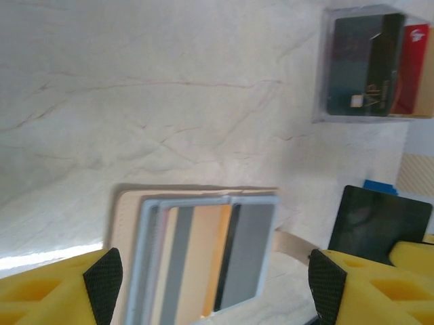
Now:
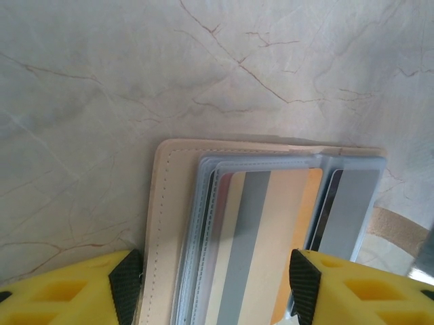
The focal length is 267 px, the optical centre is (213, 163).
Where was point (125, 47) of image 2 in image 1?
[92, 140]
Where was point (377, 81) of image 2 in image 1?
[262, 145]
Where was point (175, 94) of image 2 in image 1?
[121, 163]
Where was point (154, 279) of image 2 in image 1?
hidden
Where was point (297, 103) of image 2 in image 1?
[203, 163]
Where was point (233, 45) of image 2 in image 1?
[157, 133]
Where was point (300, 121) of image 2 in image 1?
[207, 174]
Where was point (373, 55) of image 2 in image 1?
[256, 130]
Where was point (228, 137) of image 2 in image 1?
[156, 187]
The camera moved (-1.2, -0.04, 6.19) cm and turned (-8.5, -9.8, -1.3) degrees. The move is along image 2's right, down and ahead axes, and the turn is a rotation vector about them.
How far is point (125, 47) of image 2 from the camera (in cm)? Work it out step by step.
Match in image 1: (92, 140)
Lens distortion: small
With the camera's turn undone = (92, 140) rotated by (8.5, 9.8, 1.3) degrees = (142, 100)
Disparity in y = 100 - 47 = 53 px
Pixels from centre = 100 - 163 = -63 px
Depth = (focal length * move down - pixels from centre * move ahead) / disparity = (267 * (-0.04) - (-63) * 6.19) / 53 = (-10.68 - (-389.97)) / 53 = 379.29 / 53 = 7.2 cm
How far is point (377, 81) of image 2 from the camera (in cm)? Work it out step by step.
Match in image 1: (262, 145)
Lens distortion: small
With the camera's turn undone = (262, 145) rotated by (8.5, 9.8, 1.3) degrees = (314, 104)
Disparity in x = 314 - 377 = -63 px
Pixels from centre = 314 - 213 = 101 px
Depth = (focal length * move right - pixels from centre * move ahead) / disparity = (267 * (-1.2) - 101 * 6.19) / (-63) = (-320.4 - 625.19) / (-63) = -945.59 / (-63) = 15.0 cm
